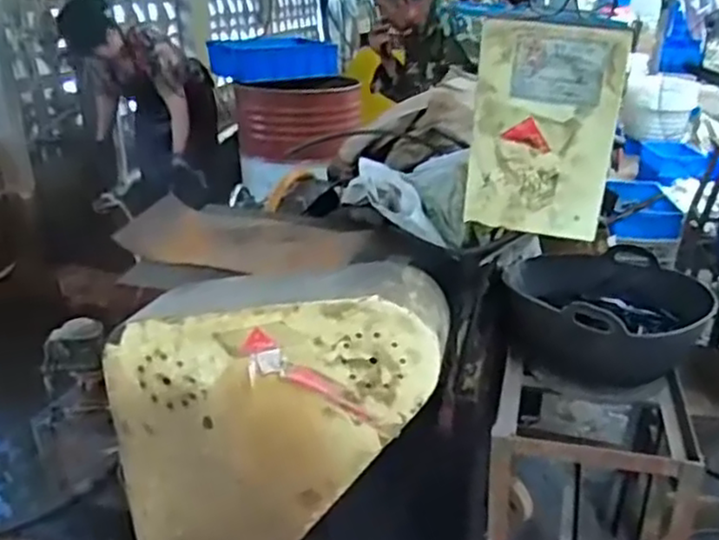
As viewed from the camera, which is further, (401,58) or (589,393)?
(401,58)

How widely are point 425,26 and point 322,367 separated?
168.6 centimetres

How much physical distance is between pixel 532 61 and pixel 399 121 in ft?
2.534

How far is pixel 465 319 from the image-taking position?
4.083 feet

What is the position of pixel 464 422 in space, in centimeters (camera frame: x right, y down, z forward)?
(19.8, 28.8, 128.5)

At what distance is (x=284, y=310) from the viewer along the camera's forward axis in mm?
1144

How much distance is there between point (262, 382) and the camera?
1.190 meters

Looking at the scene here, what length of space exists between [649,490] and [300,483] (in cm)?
101.9

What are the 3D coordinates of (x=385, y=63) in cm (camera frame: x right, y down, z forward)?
(9.9, -76.7, 258.4)

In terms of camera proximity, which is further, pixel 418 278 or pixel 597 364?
pixel 597 364

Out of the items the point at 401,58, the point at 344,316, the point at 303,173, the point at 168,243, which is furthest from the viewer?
the point at 401,58

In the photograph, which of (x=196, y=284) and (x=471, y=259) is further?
(x=196, y=284)

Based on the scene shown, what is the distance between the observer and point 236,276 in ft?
4.404

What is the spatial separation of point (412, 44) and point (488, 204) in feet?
5.679

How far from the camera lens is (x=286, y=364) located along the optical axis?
1.173m

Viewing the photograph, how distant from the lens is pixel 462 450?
4.240ft

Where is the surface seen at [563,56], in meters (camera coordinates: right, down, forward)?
(0.276, -0.288, 0.913)

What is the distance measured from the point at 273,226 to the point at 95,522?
980 millimetres

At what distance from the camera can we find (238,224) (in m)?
1.509

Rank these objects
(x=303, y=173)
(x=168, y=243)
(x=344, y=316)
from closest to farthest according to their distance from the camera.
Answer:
1. (x=344, y=316)
2. (x=168, y=243)
3. (x=303, y=173)

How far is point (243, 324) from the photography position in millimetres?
1159

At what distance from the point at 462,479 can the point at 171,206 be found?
0.848 m

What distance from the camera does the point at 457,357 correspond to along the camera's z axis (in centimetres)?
126.8
